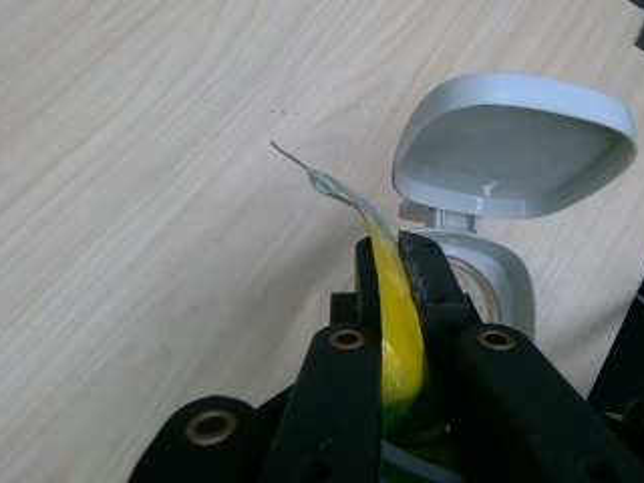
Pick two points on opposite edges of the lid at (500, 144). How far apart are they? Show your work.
Real size ≈ 7.4 cm
Endpoints: (403, 134), (631, 159)
Size in pixels = √((631 − 403)² + (159 − 134)²) = 229 px
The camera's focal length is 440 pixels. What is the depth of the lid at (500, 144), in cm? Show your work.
Depth = focal length × real size / size in pixels = 440 × 7.4 / 229 = 14.2 cm
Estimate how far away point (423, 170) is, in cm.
17.2
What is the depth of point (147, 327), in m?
0.26
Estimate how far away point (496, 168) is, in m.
0.17
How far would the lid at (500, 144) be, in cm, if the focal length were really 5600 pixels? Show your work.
Depth = focal length × real size / size in pixels = 5600 × 7.4 / 229 = 181.0 cm
